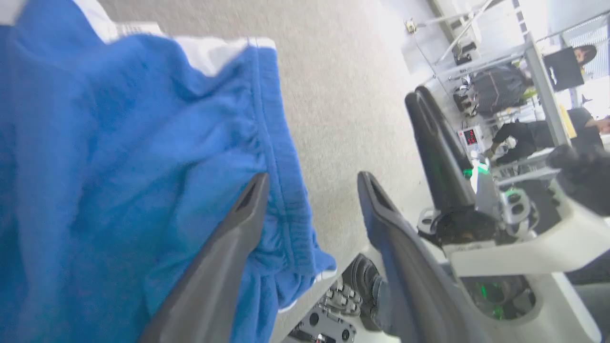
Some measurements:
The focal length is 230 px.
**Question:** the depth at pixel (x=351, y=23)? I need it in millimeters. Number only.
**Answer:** 362

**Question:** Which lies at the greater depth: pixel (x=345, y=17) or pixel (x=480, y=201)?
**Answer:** pixel (x=345, y=17)

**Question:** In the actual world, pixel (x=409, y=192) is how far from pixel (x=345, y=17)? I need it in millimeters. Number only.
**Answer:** 302

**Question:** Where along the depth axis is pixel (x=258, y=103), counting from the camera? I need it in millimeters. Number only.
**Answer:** 156

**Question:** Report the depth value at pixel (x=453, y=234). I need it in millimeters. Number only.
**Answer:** 160

